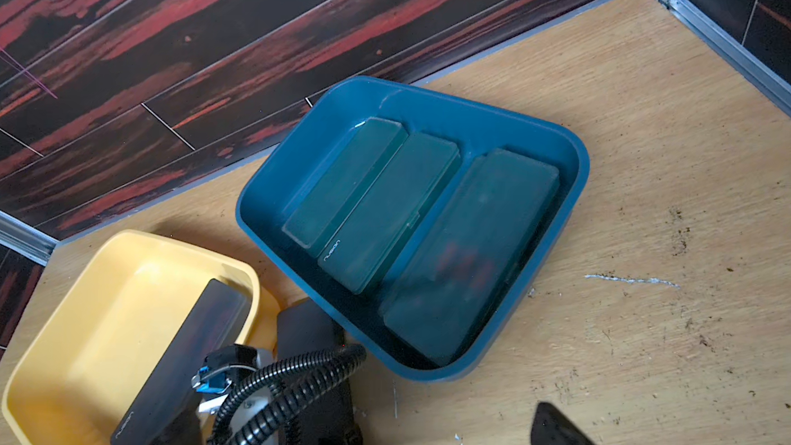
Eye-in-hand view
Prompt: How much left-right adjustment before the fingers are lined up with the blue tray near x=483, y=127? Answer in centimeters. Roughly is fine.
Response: 13 cm right

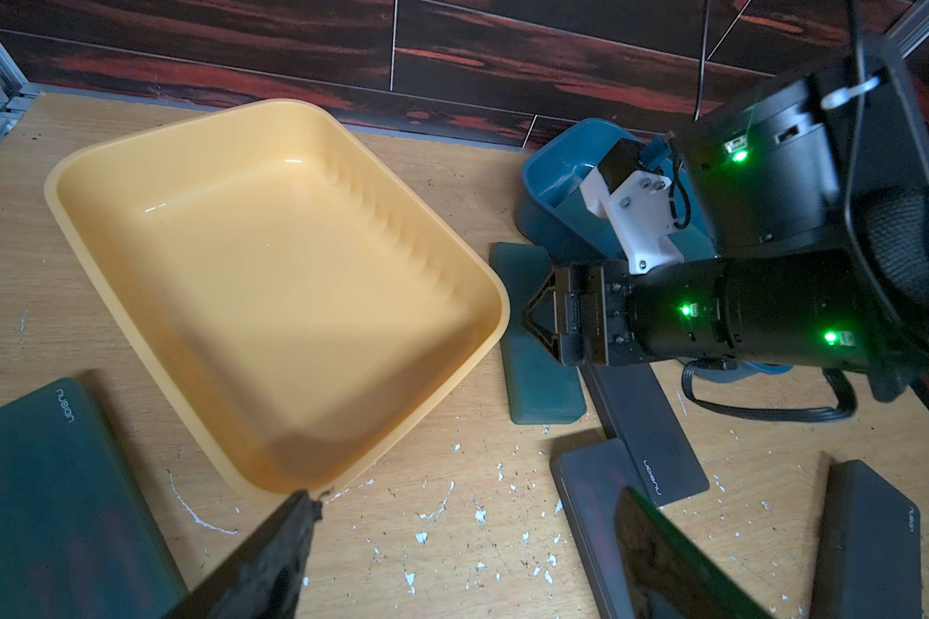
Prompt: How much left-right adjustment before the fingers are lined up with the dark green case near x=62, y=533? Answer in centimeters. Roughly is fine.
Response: 25 cm left

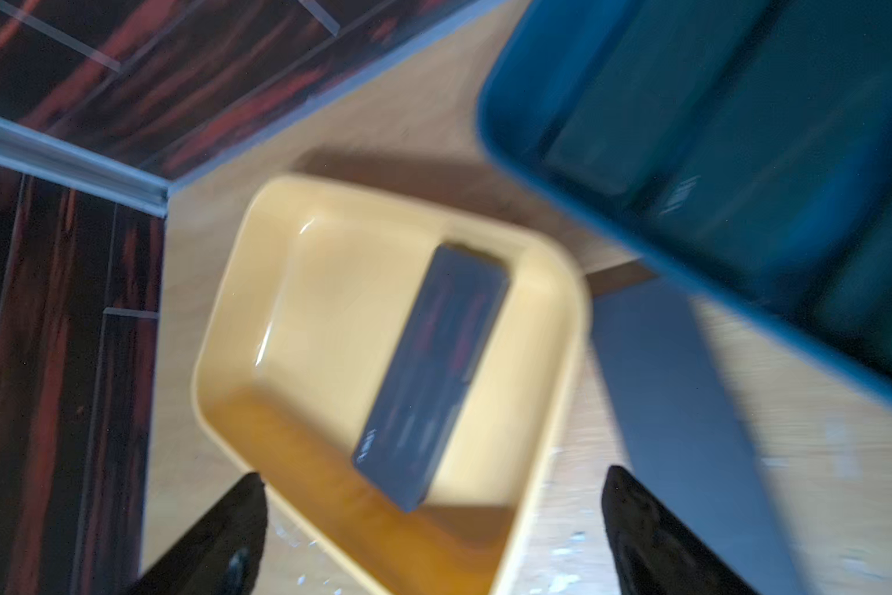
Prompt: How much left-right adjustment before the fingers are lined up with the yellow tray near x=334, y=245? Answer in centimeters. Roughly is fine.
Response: 11 cm left

